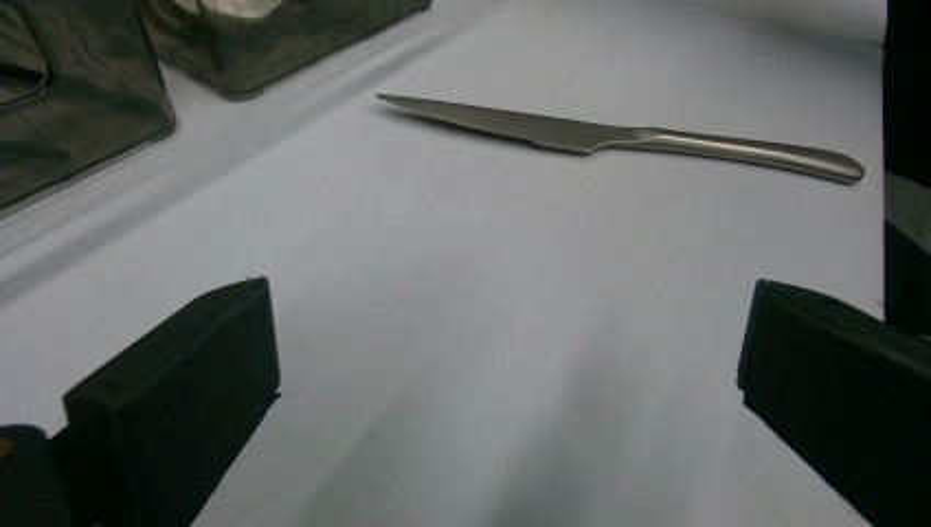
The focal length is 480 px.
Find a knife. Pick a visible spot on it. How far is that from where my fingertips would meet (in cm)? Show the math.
Where the fingertips would meet: at (506, 295), depth ≈ 11.4 cm
Knife: at (615, 137), depth ≈ 22.0 cm
Ahead = object depth - fingertip depth = 22.0 - 11.4 = 10.6 cm
Right of the fingertips ≈ 6.0 cm
Down from the fingertips ≈ -6.6 cm
Total distance = √(ahead² + right² + down²) = √(10.6² + 6.0² + (-6.6)²) = 13.9 cm
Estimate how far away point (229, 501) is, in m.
0.111
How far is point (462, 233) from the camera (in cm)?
17.5
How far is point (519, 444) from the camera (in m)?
0.129
